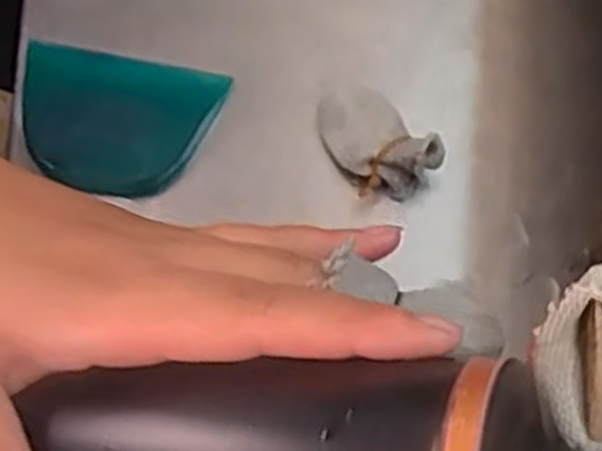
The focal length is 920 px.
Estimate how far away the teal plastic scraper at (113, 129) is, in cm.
37.7
